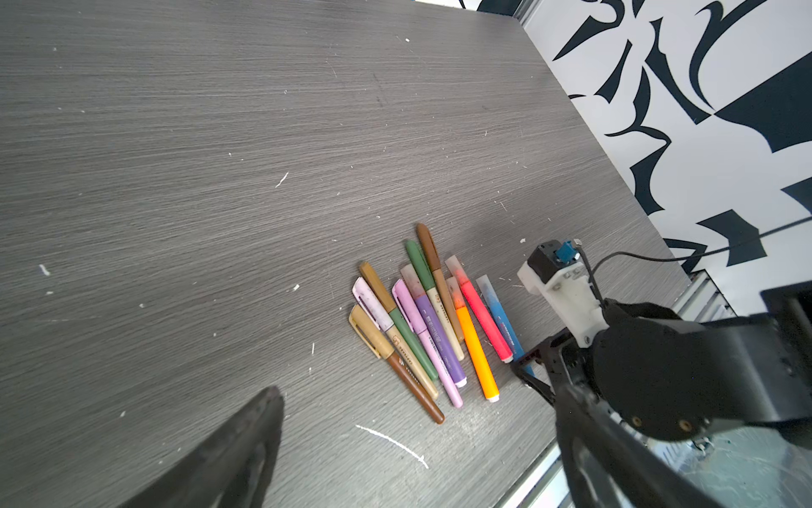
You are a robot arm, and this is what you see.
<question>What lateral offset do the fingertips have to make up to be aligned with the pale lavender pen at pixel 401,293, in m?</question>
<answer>0.012 metres left, more or less.</answer>
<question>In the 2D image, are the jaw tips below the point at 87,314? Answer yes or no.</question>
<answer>Yes.</answer>
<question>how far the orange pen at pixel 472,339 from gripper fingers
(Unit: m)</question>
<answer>That's about 0.239 metres.</answer>
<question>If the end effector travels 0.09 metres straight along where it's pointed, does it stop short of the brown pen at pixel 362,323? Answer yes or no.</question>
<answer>Yes.</answer>
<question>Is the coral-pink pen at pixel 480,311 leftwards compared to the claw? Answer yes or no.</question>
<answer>No.</answer>
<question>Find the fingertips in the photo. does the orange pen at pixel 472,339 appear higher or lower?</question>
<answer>The orange pen at pixel 472,339 is higher in the photo.</answer>
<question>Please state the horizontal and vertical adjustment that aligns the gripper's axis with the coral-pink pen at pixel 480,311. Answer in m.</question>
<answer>It's 0.080 metres right and 0.131 metres down.</answer>
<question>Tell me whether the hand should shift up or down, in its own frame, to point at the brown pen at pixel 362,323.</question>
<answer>It's down in the gripper's frame.</answer>
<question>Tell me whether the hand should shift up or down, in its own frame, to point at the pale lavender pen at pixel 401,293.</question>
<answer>Go down.</answer>
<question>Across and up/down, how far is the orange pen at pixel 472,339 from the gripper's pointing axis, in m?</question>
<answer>Move 0.066 metres right and 0.146 metres down.</answer>
